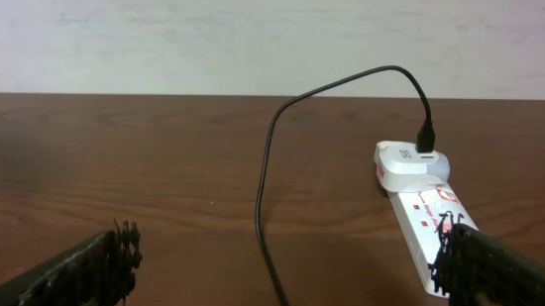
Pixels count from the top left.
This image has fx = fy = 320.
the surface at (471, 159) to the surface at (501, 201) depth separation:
67 mm
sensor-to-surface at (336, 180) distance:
388 mm
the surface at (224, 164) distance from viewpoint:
425 mm
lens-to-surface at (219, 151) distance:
454 mm
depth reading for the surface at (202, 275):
285 mm
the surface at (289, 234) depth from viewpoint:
320 mm
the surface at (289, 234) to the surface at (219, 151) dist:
182 mm
